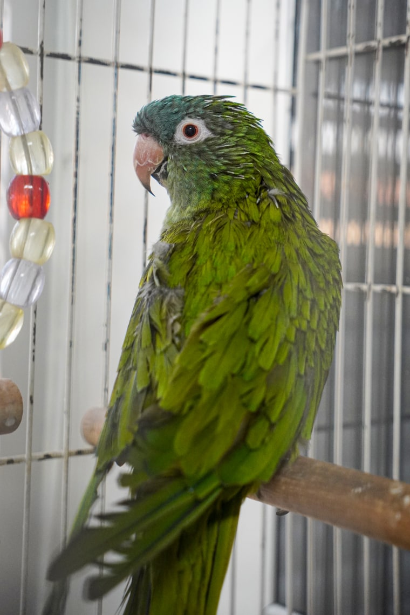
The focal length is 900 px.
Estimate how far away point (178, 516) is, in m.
0.216
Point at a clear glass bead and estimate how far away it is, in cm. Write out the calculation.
Position in the image: (31, 154)
Opposite edges: (9, 141), (52, 166)
Span in the image = sqrt((52 - 9)^2 + (166 - 141)^2) = 50 px
Actual span: about 1.6 cm
Distance = focal length * actual span / span in the image = 900 * 1.6 / 50 = 28.8 cm
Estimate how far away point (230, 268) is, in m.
0.252
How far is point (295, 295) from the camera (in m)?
0.249
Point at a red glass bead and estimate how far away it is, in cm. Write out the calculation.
Position in the image: (28, 197)
Opposite edges: (27, 217), (29, 175)
Span in the image = sqrt((29 - 27)^2 + (217 - 175)^2) = 42 px
Actual span: about 1.4 cm
Distance = focal length * actual span / span in the image = 900 * 1.4 / 42 = 30.0 cm
